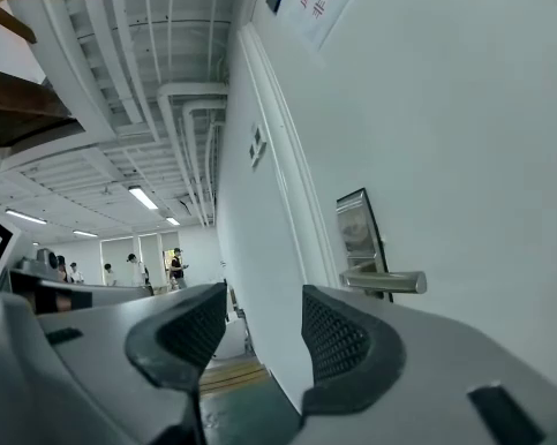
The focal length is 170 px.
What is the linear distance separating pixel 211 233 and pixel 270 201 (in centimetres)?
359.5

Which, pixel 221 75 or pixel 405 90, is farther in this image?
pixel 221 75

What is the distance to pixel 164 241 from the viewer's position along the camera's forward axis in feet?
11.306

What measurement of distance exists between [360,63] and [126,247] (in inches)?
189.79

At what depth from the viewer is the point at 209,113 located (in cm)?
128.0

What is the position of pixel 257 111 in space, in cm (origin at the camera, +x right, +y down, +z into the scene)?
(-7.5, -42.5, 58.3)

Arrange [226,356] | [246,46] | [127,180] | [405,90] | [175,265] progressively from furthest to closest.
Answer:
1. [175,265]
2. [127,180]
3. [226,356]
4. [246,46]
5. [405,90]

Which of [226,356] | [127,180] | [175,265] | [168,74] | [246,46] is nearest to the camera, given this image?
[246,46]

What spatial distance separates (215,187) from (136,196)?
4.622 feet

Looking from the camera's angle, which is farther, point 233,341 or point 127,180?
point 127,180

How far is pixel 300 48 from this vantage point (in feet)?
0.938

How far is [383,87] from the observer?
6.80 inches

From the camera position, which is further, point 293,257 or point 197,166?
point 197,166

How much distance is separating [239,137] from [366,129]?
877 mm

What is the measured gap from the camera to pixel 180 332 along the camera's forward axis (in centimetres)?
5.6

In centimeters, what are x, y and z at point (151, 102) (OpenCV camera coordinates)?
(-115.7, -108.6, 113.0)

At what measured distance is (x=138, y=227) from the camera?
3161 millimetres

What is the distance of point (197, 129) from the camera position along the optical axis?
1613 millimetres

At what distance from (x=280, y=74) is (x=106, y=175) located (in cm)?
287.7

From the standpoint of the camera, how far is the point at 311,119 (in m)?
0.329

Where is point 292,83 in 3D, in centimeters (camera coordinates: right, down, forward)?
(4.0, -34.4, 35.6)

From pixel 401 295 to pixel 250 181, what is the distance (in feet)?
2.528

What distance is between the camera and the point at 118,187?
2120 millimetres
